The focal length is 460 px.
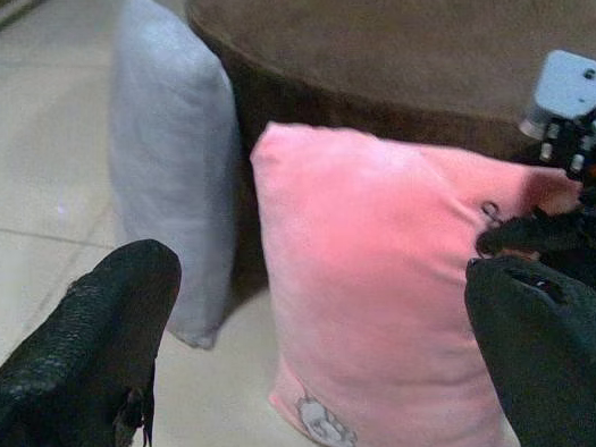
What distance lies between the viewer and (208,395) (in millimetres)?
619

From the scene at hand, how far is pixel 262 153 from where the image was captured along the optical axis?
440 millimetres

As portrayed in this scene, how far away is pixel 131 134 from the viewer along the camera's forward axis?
1.596 feet

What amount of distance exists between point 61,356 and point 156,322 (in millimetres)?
26

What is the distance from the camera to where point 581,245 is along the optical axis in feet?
1.00

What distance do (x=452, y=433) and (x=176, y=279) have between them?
17.52 inches

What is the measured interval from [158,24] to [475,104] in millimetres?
325

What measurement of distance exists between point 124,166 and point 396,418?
15.56 inches

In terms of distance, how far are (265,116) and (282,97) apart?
0.04m

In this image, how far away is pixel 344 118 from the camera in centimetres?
44.5

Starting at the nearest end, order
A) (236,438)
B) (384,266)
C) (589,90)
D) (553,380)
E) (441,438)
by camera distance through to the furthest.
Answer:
1. (553,380)
2. (589,90)
3. (384,266)
4. (441,438)
5. (236,438)

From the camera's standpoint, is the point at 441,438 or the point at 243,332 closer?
the point at 441,438

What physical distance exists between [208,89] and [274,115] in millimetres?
87

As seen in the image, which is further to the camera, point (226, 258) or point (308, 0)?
point (226, 258)

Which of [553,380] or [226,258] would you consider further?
[226,258]

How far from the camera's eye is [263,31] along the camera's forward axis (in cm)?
45.7

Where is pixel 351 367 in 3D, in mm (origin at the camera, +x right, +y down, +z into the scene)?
(51, 136, 441)

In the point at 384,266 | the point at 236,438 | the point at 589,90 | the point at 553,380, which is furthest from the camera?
the point at 236,438

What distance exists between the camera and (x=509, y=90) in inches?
14.50

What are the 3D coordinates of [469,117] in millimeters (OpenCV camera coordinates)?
(141, -87, 386)

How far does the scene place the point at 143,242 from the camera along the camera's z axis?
0.09 meters

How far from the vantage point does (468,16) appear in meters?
0.39

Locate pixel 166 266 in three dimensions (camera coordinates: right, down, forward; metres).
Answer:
(-0.026, 0.008, 0.091)
